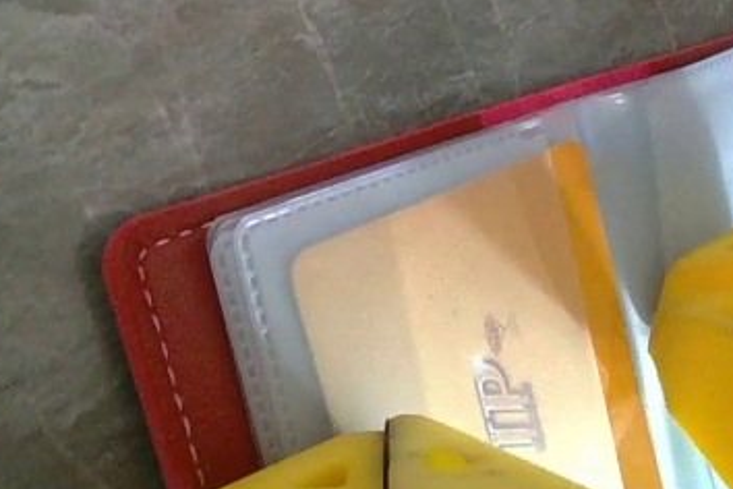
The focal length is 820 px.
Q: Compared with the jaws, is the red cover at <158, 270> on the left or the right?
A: left
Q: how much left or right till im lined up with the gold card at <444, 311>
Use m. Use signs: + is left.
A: -0.006
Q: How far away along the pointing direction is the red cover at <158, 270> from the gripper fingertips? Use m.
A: 0.006
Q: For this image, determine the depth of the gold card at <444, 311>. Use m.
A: 0.109
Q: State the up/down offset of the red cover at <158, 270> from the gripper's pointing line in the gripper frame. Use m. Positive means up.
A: 0.022
